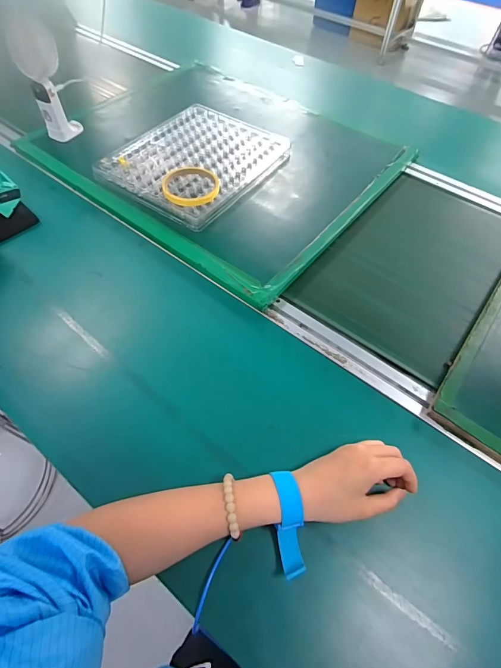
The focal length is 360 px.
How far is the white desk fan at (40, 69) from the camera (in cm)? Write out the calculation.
Opposite edges: (18, 9), (79, 136)
Actual size ≈ 24.8 cm
Apparent size = √((79 - 18)² + (136 - 9)²) = 141 px
Depth = focal length × actual size / apparent size = 360 × 24.8 / 141 = 63.3 cm
